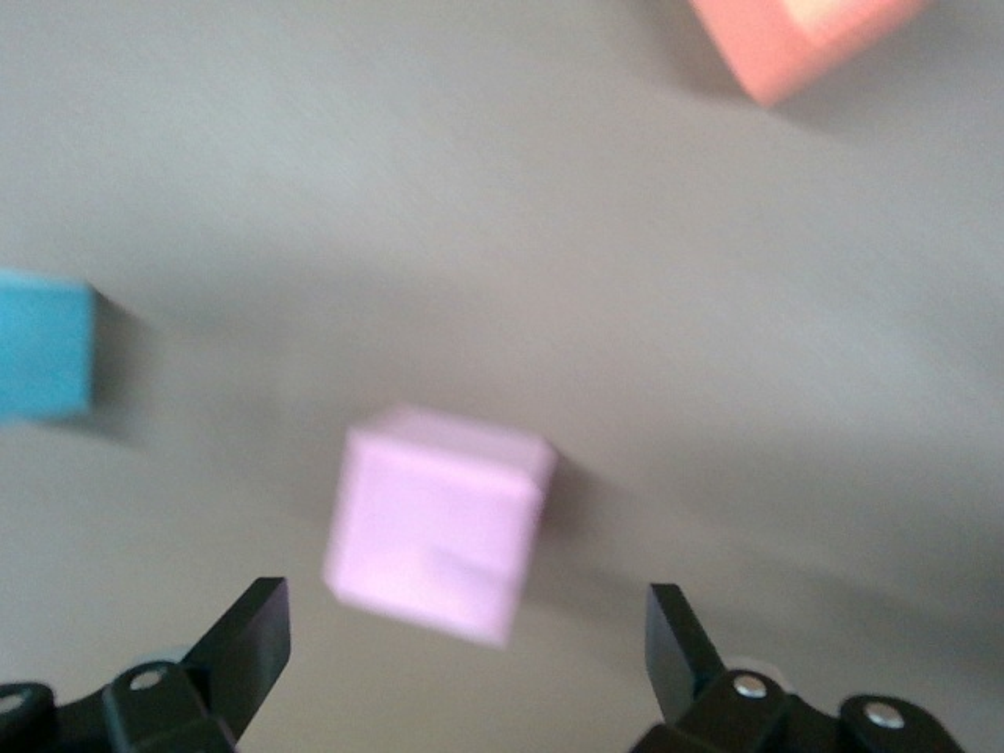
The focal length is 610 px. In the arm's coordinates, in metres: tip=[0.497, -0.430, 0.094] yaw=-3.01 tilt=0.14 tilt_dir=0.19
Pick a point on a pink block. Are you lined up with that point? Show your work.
Pink block: pixel (441, 493)
Where the gripper would land: (490, 563)
Offset right in the image: about -0.016 m
Offset up in the image: about 0.023 m
Image right, in the arm's axes = (cos(yaw), sin(yaw)) = (cos(-3.01), sin(-3.01)) = (-0.991, -0.131)
Image up, in the arm's axes = (-sin(yaw), cos(yaw)) = (0.131, -0.991)
Move = offset right * image right + offset up * image up = -0.016 * (-0.991, -0.131) + 0.023 * (0.131, -0.991) = (0.019, -0.021) m
New position = tip + move = (0.497, -0.430) + (0.019, -0.021) = (0.516, -0.451) m
Distance to move = sqrt(0.019^2 + (-0.021)^2) = 0.028 m
Lined up (within 0.02 m)? 0.028 >= 0.02, so no
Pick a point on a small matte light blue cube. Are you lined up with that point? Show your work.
Small matte light blue cube: pixel (47, 314)
Where the gripper would land: (490, 563)
Offset right in the image: about -0.195 m
Offset up in the image: about 0.085 m
Image right, in the arm's axes = (cos(yaw), sin(yaw)) = (cos(-3.01), sin(-3.01)) = (-0.991, -0.131)
Image up, in the arm's axes = (-sin(yaw), cos(yaw)) = (0.131, -0.991)
Move = offset right * image right + offset up * image up = -0.195 * (-0.991, -0.131) + 0.085 * (0.131, -0.991) = (0.204, -0.059) m
New position = tip + move = (0.497, -0.430) + (0.204, -0.059) = (0.701, -0.489) m
Distance to move = sqrt(0.204^2 + (-0.059)^2) = 0.212 m
Lined up (within 0.02 m)? 0.212 >= 0.02, so no
